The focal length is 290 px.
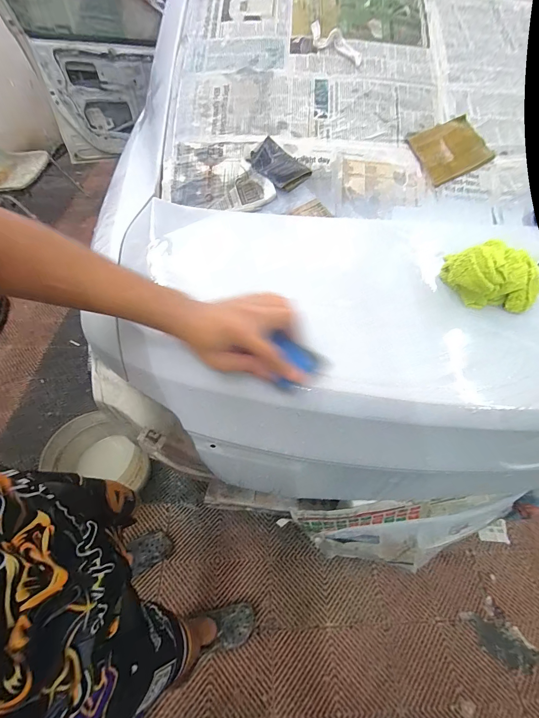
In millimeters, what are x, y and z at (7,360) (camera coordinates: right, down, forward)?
(-1296, 6, 1456)

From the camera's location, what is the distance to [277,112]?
0.570 metres

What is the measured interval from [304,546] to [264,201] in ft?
3.899

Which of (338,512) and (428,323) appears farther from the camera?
(338,512)

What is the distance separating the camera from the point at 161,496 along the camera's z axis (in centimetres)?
119.7

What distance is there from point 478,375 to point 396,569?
3.569 feet

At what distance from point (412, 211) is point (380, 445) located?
16.68 inches

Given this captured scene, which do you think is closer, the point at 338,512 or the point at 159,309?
the point at 159,309

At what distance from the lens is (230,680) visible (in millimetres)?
917

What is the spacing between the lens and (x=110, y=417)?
3.717 feet

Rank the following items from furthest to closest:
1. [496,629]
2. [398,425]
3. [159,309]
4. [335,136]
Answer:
[496,629]
[335,136]
[398,425]
[159,309]

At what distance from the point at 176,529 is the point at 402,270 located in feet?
3.948

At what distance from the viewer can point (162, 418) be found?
24.26 inches

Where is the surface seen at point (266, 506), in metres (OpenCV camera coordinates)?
(-0.008, 0.412, 0.824)

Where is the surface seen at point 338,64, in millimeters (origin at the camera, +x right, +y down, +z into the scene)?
(137, -585, 585)

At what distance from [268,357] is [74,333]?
164.9cm

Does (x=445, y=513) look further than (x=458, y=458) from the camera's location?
Yes

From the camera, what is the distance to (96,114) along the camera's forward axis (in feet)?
6.561

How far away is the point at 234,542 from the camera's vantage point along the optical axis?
1.144 m

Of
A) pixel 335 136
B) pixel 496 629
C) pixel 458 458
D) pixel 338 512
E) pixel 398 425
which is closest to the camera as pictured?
pixel 398 425

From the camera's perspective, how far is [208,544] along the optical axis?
1.133 metres

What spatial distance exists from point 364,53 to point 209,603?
61.92 inches

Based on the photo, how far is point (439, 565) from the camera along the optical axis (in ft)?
3.675
